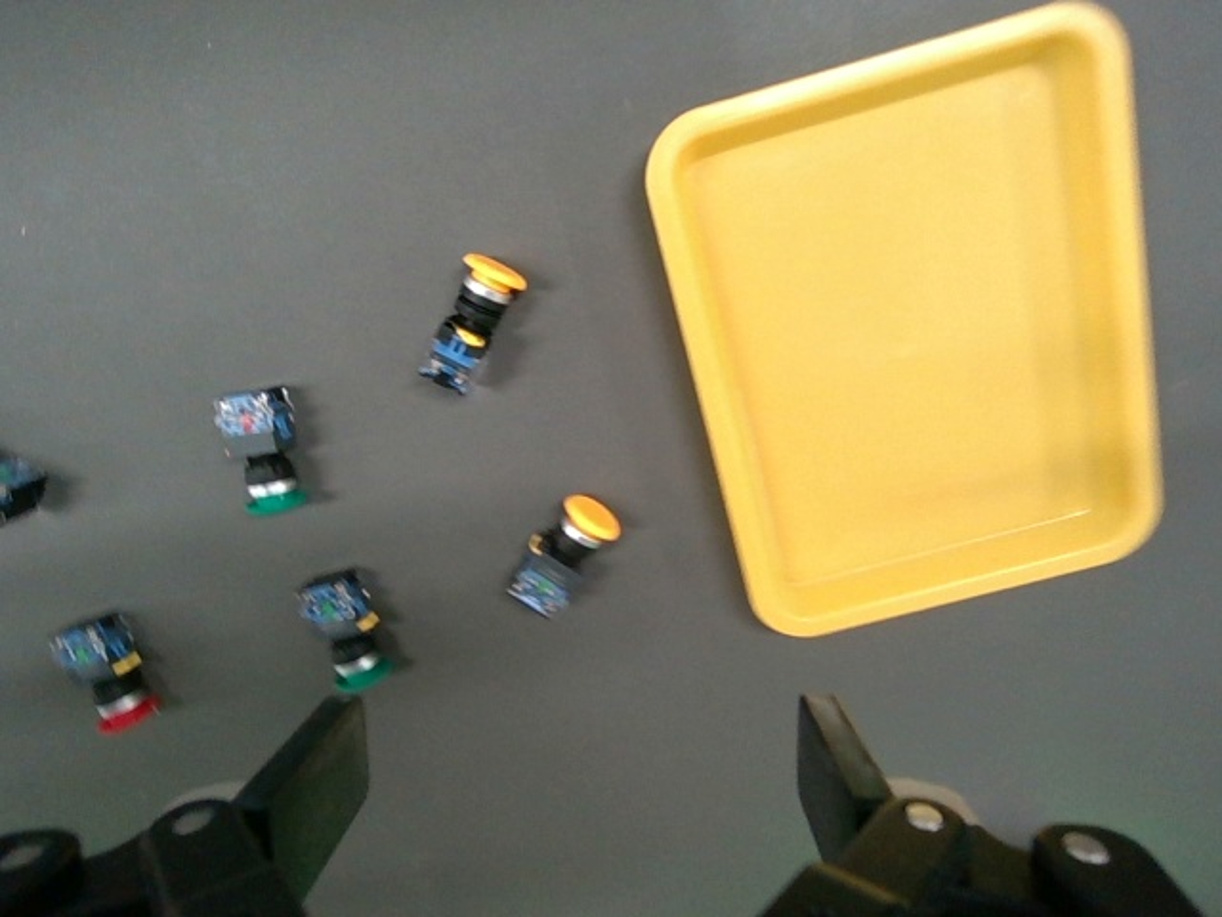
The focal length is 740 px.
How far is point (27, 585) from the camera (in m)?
0.514
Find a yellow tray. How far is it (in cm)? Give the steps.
Pixel: (902, 230)
Opposite edges: (872, 59), (1004, 588)
Apparent size = √((1004 − 872)² + (588 − 59)²) = 545 px
Actual size ≈ 32.9 cm
Distance = focal length × actual size / apparent size = 740 × 32.9 / 545 = 44.7 cm
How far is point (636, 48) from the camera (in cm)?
41.6
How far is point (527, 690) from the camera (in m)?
0.537
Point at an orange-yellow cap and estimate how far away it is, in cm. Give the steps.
Pixel: (587, 514)
Opposite edges: (567, 499), (618, 537)
Apparent size = √((618 − 567)² + (537 − 499)²) = 64 px
Actual size ≈ 4.0 cm
Distance = focal length × actual size / apparent size = 740 × 4.0 / 64 = 46.2 cm
